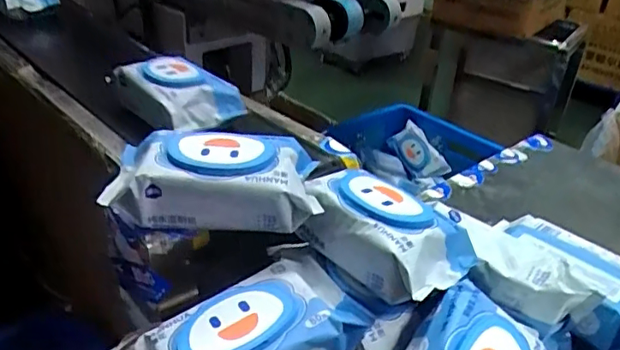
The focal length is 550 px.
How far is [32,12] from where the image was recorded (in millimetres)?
1010

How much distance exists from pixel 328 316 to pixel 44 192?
873mm

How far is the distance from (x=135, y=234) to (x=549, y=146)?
29.33 inches

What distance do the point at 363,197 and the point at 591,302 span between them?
23.7cm

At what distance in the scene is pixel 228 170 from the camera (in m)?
0.53

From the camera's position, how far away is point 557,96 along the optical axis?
1824mm

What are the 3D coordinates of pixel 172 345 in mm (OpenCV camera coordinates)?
(-119, 147, 480)

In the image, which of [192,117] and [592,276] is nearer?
[592,276]

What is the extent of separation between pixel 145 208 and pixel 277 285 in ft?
0.49

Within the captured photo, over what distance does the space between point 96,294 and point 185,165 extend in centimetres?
88.1

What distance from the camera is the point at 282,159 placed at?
21.96 inches

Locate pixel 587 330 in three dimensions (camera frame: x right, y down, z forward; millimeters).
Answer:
(286, 161, 573)

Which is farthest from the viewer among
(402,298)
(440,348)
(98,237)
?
(98,237)

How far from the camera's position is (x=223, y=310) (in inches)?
19.60

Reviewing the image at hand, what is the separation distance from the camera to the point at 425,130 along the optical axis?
5.422ft

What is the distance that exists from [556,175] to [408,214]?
1.514ft

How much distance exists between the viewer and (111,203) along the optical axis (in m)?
0.54

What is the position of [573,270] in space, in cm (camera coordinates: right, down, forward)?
(26.8, 9.7, 56.4)

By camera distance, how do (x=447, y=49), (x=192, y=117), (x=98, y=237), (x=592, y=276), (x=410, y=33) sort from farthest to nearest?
(x=410, y=33) → (x=447, y=49) → (x=98, y=237) → (x=192, y=117) → (x=592, y=276)

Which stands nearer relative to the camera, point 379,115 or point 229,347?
point 229,347

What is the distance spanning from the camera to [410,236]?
0.51 meters

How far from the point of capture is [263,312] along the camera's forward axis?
0.49 m
